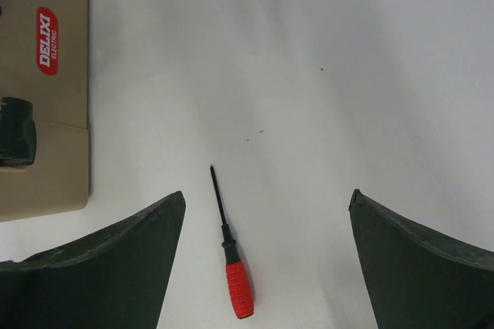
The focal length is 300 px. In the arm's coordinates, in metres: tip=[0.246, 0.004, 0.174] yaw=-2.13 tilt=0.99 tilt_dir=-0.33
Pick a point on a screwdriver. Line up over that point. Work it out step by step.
Screwdriver: at (237, 279)
Where the gripper would land: (317, 190)
Offset right in the picture ≈ -0.080 m
Offset up in the picture ≈ -0.093 m
Picture right, in the arm's axes = (cos(yaw), sin(yaw)) = (cos(-2.13), sin(-2.13)) = (-0.531, -0.848)
Picture up, in the arm's axes = (-sin(yaw), cos(yaw)) = (0.848, -0.531)
Move = offset right · picture right + offset up · picture up = -0.080 · (-0.531, -0.848) + (-0.093) · (0.848, -0.531) = (-0.036, 0.117) m
Target = tip + move = (0.246, 0.004) + (-0.036, 0.117) = (0.210, 0.121) m
Distance to move = √((-0.036)² + 0.117²) = 0.122 m
Lined up already (within 0.02 m)? 0.122 ≥ 0.02, so no
